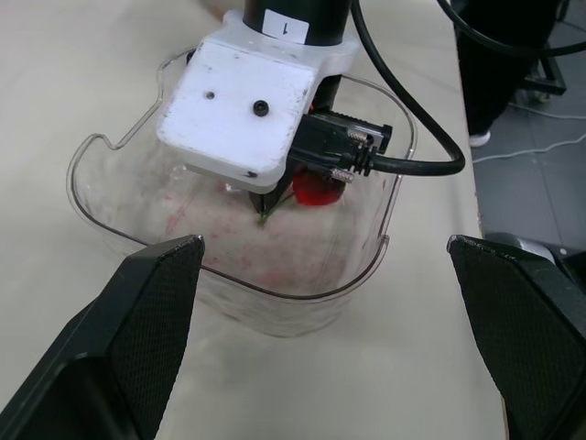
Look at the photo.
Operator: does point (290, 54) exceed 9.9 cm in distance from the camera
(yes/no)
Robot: yes
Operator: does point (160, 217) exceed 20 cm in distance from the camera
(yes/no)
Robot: yes
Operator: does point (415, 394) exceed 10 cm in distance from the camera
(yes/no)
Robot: yes
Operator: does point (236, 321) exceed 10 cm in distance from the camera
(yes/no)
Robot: yes
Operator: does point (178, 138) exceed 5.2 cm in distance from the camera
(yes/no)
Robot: yes
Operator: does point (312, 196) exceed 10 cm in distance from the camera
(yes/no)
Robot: yes
